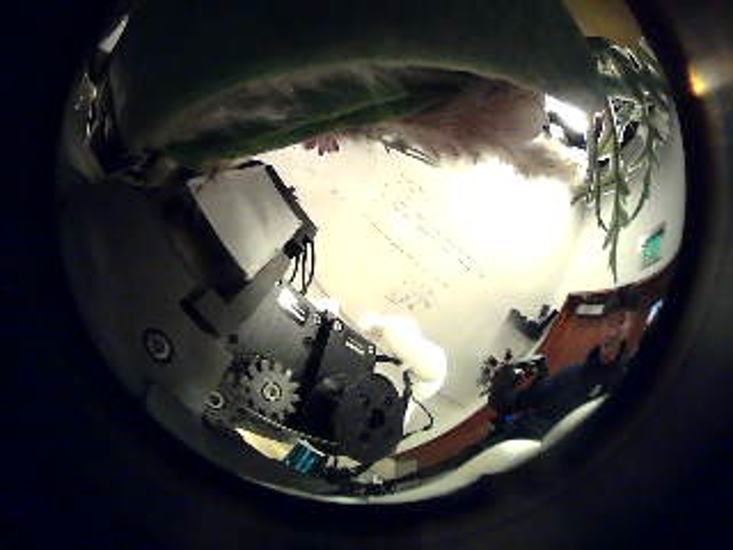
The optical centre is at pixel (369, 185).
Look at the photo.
* **point (335, 202) camera distance:** 1360 millimeters.
* **depth of point (468, 278):** 961 millimeters.
* **point (282, 156) z distance from camera:** 1671 millimeters.
* **point (392, 232) distance from viewpoint:** 1186 millimeters.
